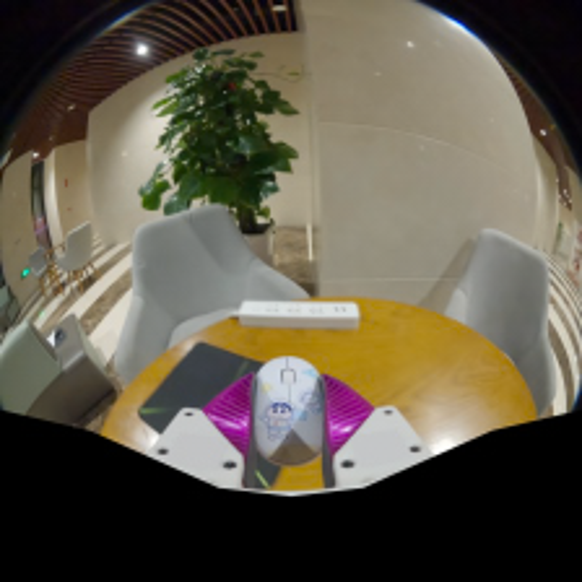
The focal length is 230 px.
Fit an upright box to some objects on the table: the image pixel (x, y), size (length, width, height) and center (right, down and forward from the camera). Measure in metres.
- white power strip: [307, 315], [0.240, 0.038, 0.029], [0.014, 0.051, 0.442] m

